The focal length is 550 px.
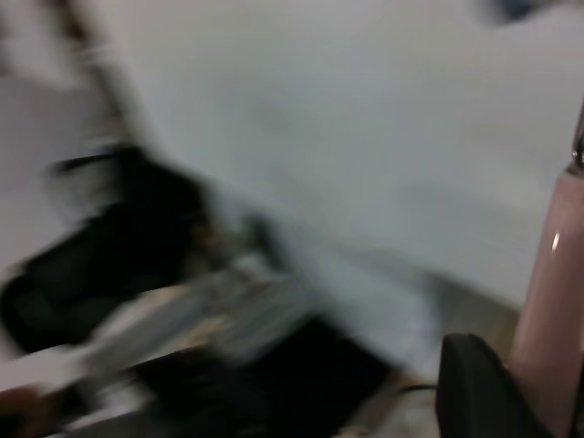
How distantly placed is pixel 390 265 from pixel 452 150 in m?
0.150

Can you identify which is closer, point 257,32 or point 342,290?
point 257,32

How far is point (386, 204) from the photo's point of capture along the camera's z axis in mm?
455

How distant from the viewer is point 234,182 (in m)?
0.630

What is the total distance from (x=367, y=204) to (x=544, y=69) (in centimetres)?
19.8

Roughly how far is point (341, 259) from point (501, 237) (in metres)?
0.193

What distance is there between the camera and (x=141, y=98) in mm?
696

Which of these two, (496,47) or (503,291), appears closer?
(496,47)

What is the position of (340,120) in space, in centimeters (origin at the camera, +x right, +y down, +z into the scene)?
(4.2, -8.2, 44.2)

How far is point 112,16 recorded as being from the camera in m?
0.643

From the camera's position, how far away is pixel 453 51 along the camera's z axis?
33.6cm

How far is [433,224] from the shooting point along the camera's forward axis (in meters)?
0.427

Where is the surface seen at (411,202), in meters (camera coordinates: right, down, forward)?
(0.096, -0.017, 0.432)

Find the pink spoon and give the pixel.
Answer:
[547, 301]

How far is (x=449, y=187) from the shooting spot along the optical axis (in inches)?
15.56

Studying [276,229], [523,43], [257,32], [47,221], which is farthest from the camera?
[47,221]

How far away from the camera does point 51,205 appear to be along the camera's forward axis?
78.30 inches

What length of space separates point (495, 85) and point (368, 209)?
172mm
